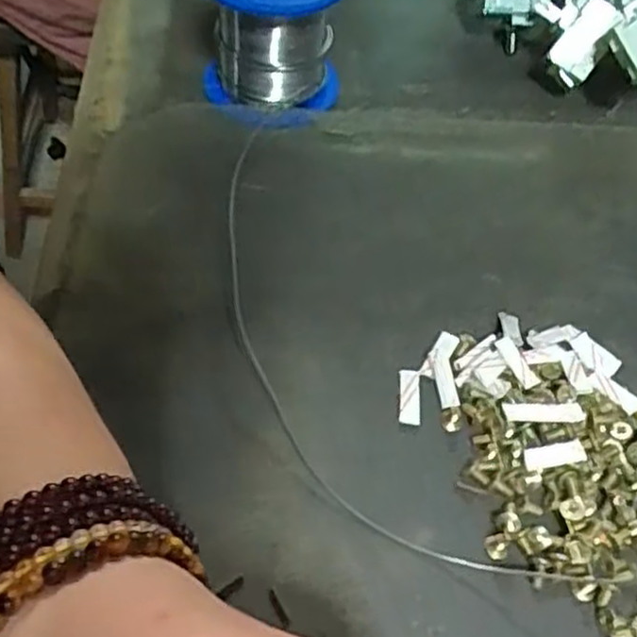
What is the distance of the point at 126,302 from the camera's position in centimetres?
28.3

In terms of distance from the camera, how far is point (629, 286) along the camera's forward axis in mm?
310

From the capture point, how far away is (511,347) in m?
0.27

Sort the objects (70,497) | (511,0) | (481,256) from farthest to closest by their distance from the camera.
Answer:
1. (511,0)
2. (481,256)
3. (70,497)

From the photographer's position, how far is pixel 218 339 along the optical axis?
274mm

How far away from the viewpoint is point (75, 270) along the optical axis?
29.2 centimetres

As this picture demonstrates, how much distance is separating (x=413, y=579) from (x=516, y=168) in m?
0.20

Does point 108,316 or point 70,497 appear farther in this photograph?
point 108,316

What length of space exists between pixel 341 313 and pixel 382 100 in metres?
0.13

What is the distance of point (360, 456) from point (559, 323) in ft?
0.32

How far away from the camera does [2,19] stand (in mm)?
802

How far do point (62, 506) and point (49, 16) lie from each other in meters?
0.76

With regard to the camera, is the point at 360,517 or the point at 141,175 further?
the point at 141,175

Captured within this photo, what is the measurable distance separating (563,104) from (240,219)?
18.8cm

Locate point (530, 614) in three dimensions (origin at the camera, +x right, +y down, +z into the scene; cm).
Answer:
(6.4, 9.0, 23.0)

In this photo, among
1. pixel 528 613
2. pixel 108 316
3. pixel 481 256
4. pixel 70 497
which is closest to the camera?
pixel 70 497

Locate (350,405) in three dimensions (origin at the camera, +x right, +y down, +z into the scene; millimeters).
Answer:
(11, 31, 267)

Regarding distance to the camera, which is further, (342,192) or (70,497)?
(342,192)

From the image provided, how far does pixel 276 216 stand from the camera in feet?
1.04

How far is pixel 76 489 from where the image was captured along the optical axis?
6.41 inches

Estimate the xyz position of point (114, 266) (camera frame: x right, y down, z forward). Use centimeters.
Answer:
(-8.0, -2.1, 29.4)

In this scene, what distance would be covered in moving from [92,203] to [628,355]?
22.6cm

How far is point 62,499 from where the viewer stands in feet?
0.53
